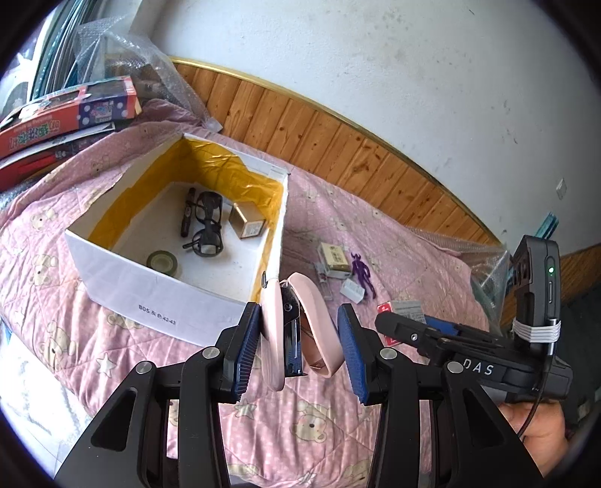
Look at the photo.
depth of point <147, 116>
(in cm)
Point <147, 116> sits about 54.1cm away.
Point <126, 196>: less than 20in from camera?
yep
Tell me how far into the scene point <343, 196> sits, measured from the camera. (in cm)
76.3cm or so.
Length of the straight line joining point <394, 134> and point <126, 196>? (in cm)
Around 74.7cm, point to point.
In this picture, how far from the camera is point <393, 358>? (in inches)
Depth: 2.9in.
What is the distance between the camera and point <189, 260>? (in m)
About 0.329m.
